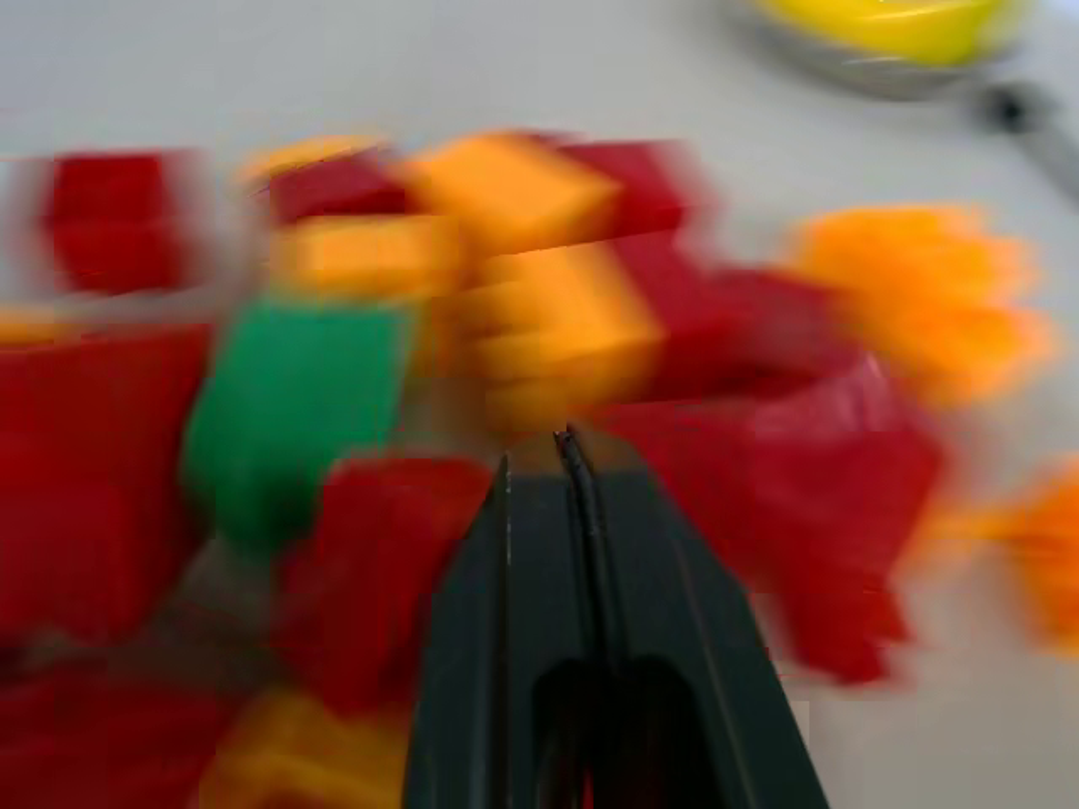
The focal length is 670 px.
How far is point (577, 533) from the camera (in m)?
0.068
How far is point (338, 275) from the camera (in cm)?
13.6
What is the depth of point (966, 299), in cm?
16.1
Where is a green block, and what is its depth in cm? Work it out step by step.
Location: (300, 391)
Edge pixels: (198, 402), (384, 445)
Size in pixels = √((384 − 198)² + (445 − 402)²) = 191 px
Actual size ≈ 3.2 cm
Distance = focal length × actual size ÷ size in pixels = 670 × 3.2 ÷ 191 = 11.2 cm
